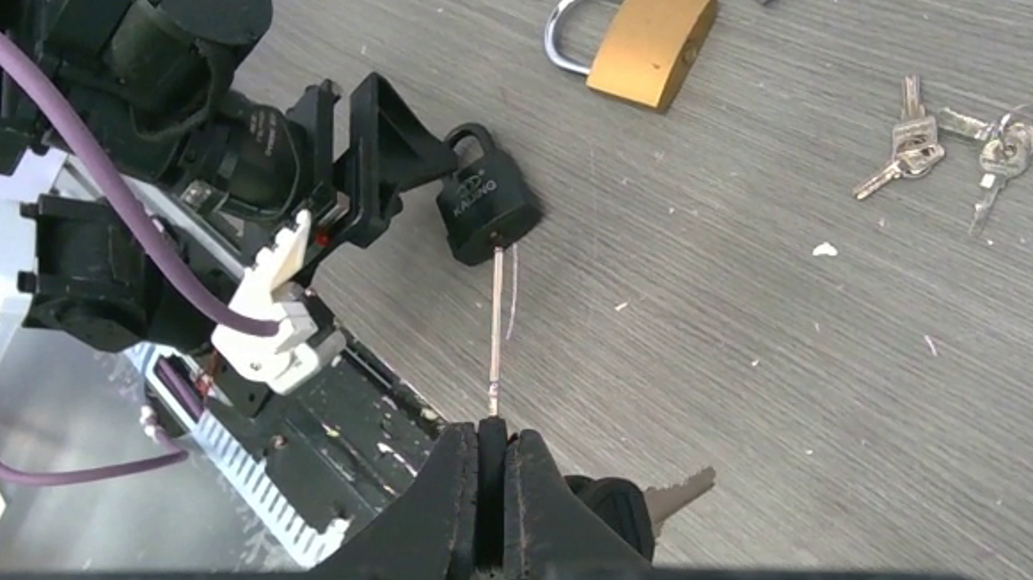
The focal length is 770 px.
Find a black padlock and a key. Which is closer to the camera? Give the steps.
Black padlock: pixel (485, 201), depth ≈ 44.3 cm
Key: pixel (909, 165), depth ≈ 35.0 cm
Compare the depths: 35.0 < 44.3
Closer to the camera: key
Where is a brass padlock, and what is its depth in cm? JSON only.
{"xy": [662, 18], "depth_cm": 41.4}
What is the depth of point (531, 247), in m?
0.454
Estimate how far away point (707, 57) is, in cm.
41.5
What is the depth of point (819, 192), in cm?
37.3
